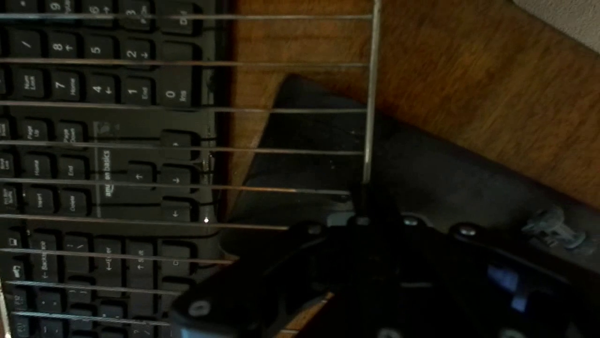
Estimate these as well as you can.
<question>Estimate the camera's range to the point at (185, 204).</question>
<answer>7.6 inches</answer>
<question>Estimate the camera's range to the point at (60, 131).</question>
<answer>7.3 inches</answer>
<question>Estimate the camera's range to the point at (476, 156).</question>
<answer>7.2 inches</answer>
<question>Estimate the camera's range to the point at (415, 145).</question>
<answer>7.1 inches</answer>
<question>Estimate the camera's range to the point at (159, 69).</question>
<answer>7.1 inches</answer>
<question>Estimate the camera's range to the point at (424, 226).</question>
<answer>5.0 inches</answer>
